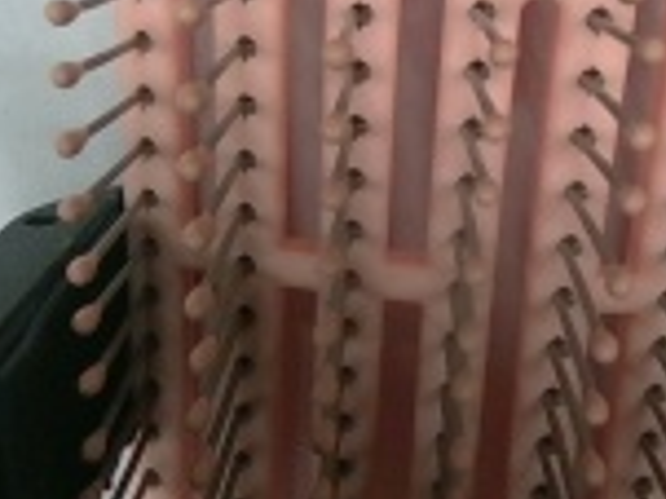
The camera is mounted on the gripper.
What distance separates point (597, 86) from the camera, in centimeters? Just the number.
7.0
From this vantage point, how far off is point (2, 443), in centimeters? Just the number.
6.8
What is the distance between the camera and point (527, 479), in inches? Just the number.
3.3
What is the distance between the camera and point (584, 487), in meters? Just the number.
0.082
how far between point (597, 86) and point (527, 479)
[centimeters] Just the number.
3.5
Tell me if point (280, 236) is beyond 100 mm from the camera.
No.
